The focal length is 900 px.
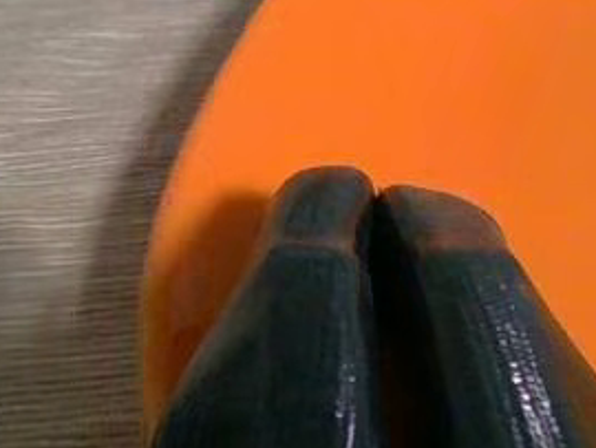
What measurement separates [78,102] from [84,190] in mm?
25

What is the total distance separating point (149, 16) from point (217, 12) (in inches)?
0.57

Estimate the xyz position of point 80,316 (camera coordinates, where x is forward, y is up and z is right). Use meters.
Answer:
(0.129, -0.013, -0.031)

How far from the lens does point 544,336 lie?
2.72 inches

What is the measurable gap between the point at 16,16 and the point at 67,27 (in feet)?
0.04

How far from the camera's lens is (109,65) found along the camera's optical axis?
0.17m

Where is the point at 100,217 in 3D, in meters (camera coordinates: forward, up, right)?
(0.142, 0.001, -0.032)

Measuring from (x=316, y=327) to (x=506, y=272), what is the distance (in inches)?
0.68

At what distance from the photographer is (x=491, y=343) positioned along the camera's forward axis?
68 mm

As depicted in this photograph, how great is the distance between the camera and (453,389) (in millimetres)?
66

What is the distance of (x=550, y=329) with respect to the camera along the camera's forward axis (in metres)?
0.07

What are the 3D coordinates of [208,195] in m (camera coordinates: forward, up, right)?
(0.126, 0.004, -0.013)

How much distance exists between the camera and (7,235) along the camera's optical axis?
14.0 cm

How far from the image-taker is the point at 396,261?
82 millimetres

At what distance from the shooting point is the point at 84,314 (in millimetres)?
129

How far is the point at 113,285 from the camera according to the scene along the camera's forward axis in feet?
0.43
